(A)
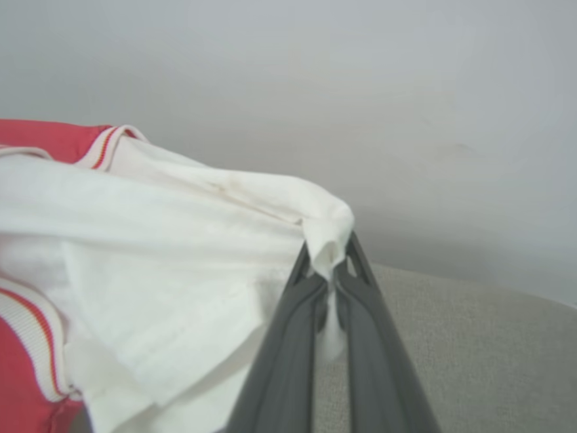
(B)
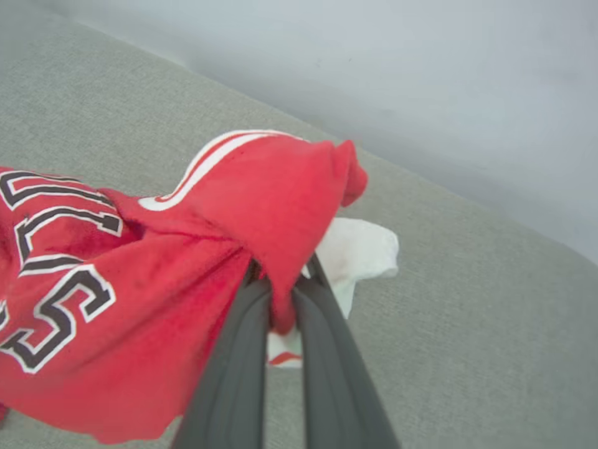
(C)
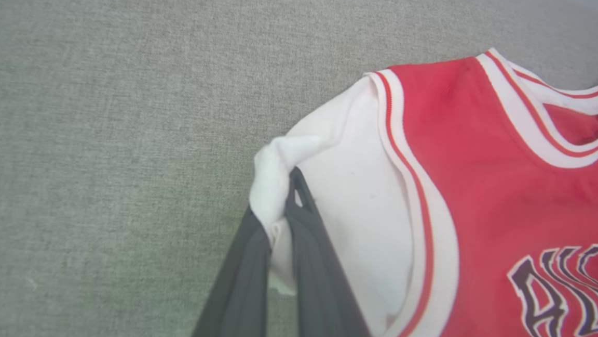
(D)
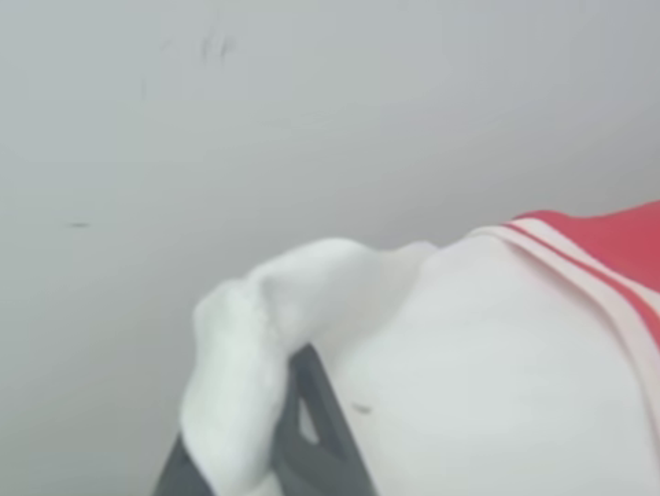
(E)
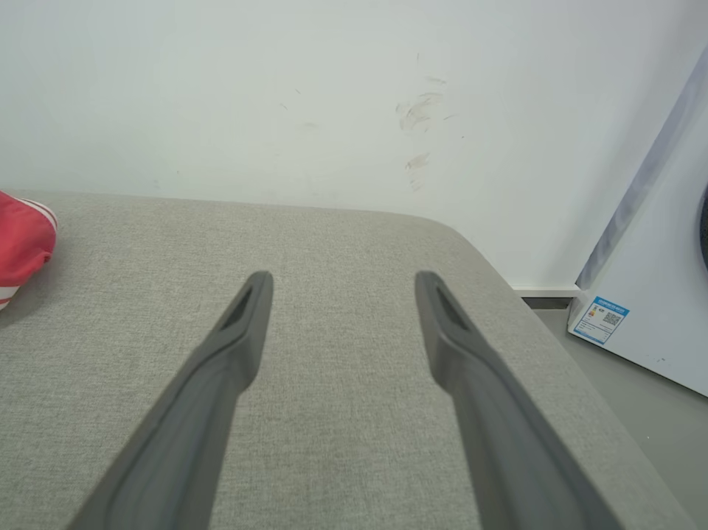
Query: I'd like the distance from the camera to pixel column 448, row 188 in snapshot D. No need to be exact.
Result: 46 cm
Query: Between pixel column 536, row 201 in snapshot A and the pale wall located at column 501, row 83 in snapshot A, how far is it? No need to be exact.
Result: 20 cm
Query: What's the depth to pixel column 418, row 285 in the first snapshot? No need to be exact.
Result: 32 cm
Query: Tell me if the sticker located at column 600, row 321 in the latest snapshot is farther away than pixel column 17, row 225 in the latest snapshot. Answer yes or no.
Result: yes
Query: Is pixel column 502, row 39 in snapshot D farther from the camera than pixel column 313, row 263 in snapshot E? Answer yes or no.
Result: yes
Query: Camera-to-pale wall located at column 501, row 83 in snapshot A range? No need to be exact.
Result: 31 cm
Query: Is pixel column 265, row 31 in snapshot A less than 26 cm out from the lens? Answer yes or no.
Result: no
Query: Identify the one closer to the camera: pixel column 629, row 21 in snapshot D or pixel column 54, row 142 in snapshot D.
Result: pixel column 54, row 142 in snapshot D
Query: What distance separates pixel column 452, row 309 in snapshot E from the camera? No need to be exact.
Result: 9 cm
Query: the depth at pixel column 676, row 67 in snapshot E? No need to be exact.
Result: 67 cm
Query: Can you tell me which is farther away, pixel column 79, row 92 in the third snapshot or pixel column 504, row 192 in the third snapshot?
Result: pixel column 504, row 192 in the third snapshot
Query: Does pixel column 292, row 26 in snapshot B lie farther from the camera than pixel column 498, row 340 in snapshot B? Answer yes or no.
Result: yes
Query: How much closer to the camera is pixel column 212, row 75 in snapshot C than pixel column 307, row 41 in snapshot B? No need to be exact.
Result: 27 cm
